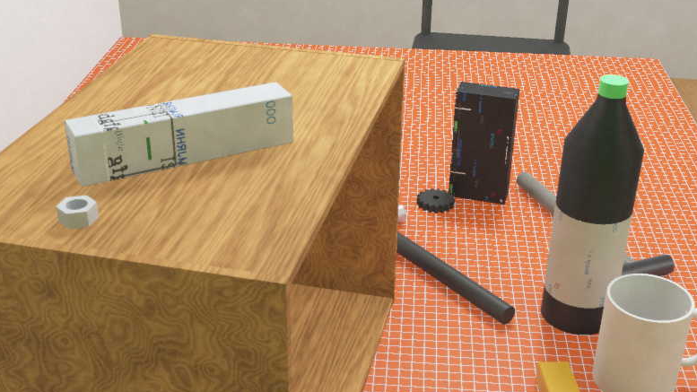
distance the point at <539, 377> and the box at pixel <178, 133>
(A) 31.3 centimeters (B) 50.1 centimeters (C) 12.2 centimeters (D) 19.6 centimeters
B

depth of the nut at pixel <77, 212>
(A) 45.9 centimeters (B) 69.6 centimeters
B

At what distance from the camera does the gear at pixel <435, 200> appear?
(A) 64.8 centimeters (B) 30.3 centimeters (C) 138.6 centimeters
C

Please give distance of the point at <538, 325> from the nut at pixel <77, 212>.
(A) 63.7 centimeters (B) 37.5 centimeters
A

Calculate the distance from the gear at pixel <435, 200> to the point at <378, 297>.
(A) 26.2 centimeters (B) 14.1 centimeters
A

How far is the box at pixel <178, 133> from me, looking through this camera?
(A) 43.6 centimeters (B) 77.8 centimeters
B

